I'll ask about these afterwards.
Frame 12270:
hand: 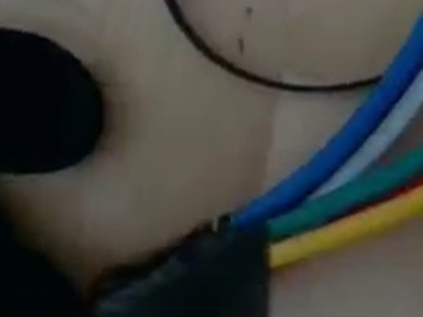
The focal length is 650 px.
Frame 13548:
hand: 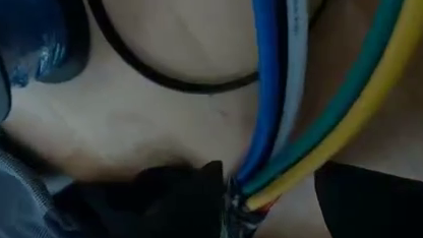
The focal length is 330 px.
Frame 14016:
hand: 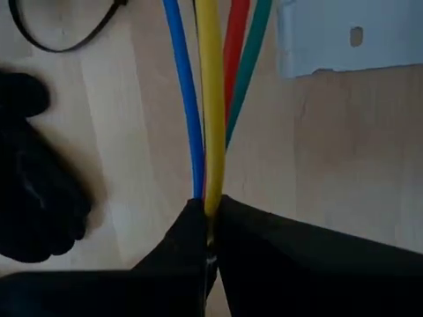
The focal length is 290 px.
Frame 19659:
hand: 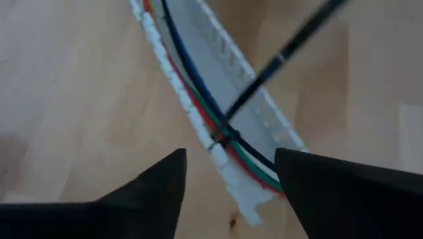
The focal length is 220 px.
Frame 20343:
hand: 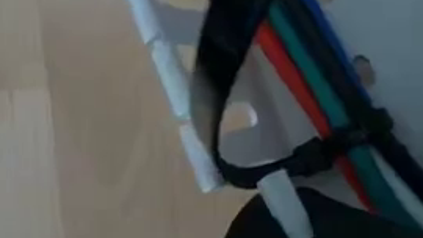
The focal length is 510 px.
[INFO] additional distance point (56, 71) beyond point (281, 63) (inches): 1.7
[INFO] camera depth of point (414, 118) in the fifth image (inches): 4.1
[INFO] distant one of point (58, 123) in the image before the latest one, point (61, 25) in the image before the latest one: point (61, 25) in the image before the latest one
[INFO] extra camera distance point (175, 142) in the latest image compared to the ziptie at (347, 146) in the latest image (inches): 1.2
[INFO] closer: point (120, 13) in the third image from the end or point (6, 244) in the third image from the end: point (120, 13) in the third image from the end
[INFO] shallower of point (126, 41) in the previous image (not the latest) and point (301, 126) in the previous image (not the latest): point (301, 126) in the previous image (not the latest)
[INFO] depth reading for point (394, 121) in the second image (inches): 3.2
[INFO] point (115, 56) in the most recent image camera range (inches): 5.8
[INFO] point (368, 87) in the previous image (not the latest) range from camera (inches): 7.5
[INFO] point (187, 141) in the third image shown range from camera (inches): 6.4
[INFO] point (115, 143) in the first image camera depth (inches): 6.0
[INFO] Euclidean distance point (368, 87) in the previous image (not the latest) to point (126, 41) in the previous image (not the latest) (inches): 9.0
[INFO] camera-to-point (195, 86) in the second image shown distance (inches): 4.1
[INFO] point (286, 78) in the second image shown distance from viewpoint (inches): 2.9
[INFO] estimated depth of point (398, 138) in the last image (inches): 4.2
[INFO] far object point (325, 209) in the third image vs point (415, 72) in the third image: point (325, 209) in the third image
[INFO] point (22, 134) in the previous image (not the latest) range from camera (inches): 7.2
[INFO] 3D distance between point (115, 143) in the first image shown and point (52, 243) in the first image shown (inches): 1.1
